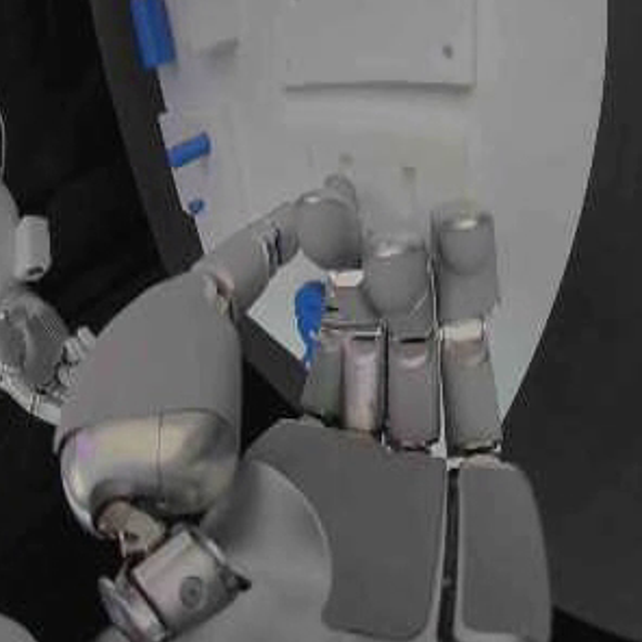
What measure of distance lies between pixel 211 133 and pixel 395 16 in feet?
0.567

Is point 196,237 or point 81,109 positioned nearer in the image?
point 196,237

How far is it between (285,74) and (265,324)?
0.235 metres

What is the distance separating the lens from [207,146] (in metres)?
0.214

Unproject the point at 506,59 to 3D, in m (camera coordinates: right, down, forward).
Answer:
(0.076, -0.076, 0.083)

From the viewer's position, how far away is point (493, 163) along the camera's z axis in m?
0.108

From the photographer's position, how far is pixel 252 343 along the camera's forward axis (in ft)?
1.346

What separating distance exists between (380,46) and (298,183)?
0.092m

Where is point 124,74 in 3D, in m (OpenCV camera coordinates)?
(-0.304, -0.297, 0.319)

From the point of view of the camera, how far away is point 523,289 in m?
0.125

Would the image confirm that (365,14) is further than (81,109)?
No

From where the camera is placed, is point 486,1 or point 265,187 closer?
point 486,1

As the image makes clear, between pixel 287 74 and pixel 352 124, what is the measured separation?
4.9 centimetres

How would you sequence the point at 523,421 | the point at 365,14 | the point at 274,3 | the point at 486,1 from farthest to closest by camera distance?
the point at 523,421, the point at 274,3, the point at 365,14, the point at 486,1

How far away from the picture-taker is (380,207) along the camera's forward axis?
14.6 cm

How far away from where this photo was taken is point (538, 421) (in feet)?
0.516

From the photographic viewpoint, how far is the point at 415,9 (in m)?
0.087

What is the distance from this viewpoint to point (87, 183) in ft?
2.096

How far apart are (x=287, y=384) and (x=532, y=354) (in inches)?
11.91

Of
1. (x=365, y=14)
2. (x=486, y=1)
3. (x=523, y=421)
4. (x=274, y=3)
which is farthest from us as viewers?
(x=523, y=421)

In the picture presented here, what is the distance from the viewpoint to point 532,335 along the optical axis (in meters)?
0.132

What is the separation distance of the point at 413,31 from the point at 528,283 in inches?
4.11

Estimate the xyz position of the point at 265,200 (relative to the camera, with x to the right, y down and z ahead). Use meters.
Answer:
(-0.043, -0.075, 0.218)
